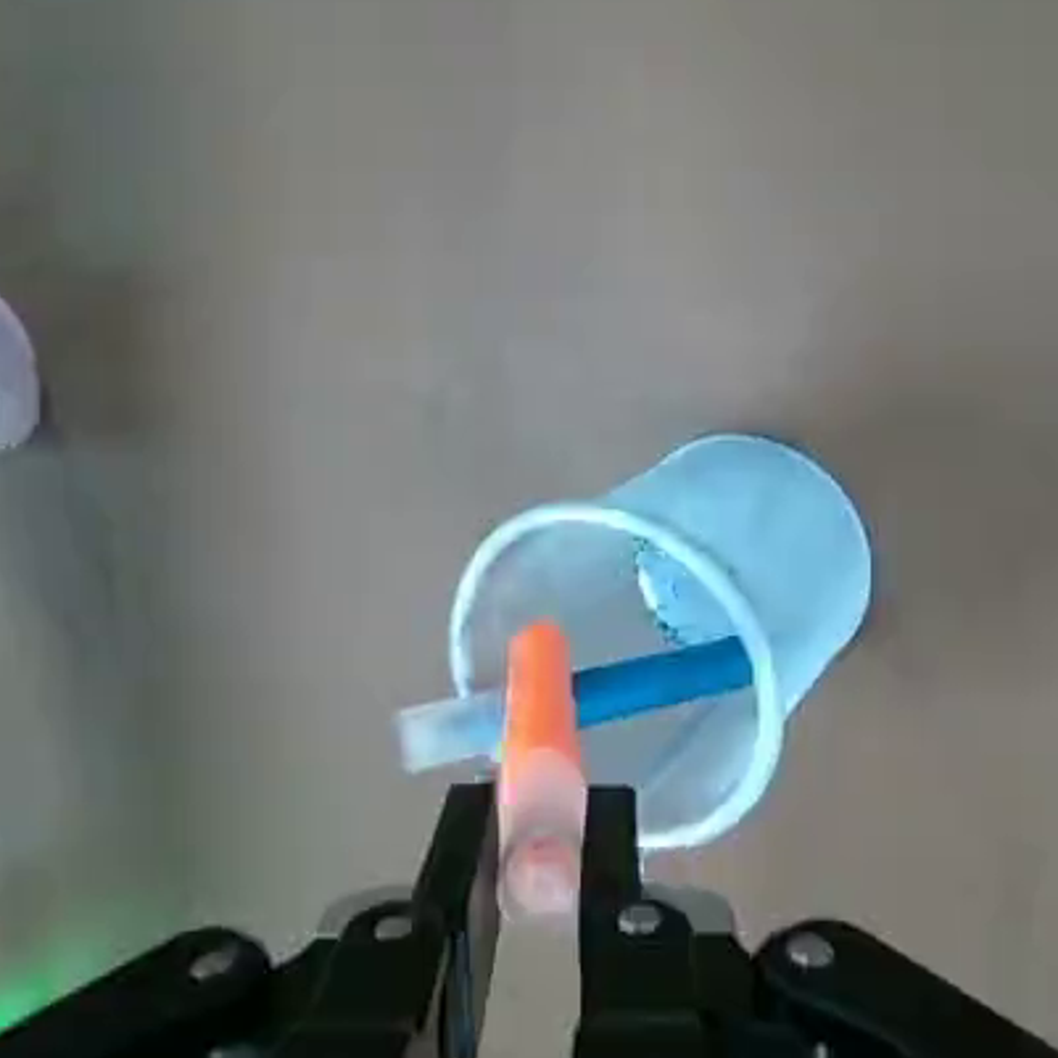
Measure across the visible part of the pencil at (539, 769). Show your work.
True span ≈ 1.3 cm
Endpoints: (502, 769), (581, 769)
Apparent span = 581 − 502 = 79 px
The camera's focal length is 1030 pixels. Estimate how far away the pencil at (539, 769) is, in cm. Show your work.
Distance from the camera = focal length × true span / apparent span = 1030 × 1.3 / 79 = 16.9 cm
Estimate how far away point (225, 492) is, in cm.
43.6
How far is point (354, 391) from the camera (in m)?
0.388
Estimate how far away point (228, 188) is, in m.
0.394
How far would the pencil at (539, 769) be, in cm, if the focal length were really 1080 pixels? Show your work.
Distance from the camera = focal length × true span / apparent span = 1080 × 1.3 / 79 = 17.8 cm
